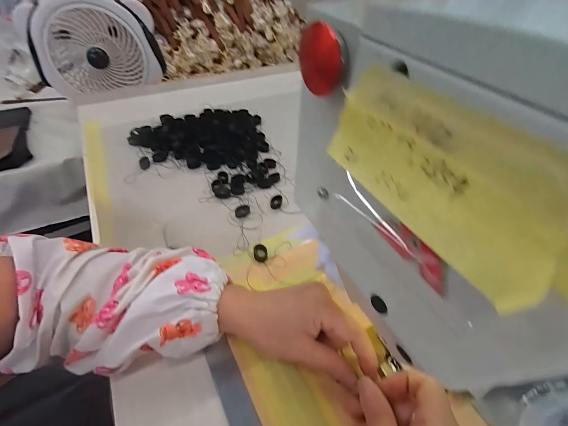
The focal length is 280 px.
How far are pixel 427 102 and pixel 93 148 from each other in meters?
0.51

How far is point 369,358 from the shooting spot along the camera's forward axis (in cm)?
21.0

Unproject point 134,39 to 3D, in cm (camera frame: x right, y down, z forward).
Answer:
(-32.7, -38.0, 60.8)

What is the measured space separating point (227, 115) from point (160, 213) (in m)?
0.26

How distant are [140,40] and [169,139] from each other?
32.7 centimetres

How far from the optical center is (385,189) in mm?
98

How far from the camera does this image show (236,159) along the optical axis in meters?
0.45

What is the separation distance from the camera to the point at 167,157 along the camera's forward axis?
0.44 m

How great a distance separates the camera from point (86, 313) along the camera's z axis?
0.22 m

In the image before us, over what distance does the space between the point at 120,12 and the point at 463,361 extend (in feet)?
2.55

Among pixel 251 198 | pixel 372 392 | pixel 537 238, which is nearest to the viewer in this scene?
pixel 537 238

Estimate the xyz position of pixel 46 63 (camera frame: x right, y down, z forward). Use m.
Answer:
(-0.492, -0.309, 0.575)

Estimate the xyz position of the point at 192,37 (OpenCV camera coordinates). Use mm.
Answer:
(-270, -520, 823)

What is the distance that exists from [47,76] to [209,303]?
0.68 m

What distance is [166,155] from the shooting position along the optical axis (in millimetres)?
444

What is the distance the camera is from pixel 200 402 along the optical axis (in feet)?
0.75

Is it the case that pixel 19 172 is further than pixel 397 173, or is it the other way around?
pixel 19 172

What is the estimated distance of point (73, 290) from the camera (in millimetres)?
220

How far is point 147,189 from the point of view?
1.293 feet

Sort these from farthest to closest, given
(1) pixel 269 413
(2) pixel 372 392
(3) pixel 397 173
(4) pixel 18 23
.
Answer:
(4) pixel 18 23 > (1) pixel 269 413 > (2) pixel 372 392 > (3) pixel 397 173

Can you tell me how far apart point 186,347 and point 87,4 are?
0.70 m

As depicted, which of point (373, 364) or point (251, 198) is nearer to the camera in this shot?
point (373, 364)
